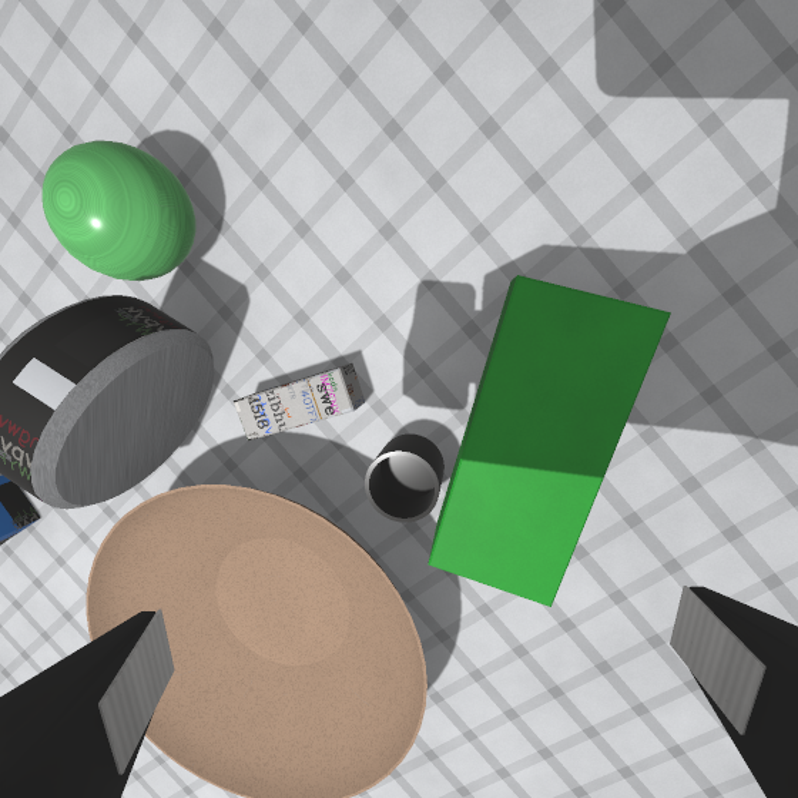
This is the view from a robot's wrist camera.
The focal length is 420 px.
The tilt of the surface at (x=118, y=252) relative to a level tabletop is 50°.
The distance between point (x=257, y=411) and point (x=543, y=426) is 0.122 m.
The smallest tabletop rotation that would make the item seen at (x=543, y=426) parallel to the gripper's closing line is 75°.
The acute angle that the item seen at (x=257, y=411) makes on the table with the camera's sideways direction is 18°.
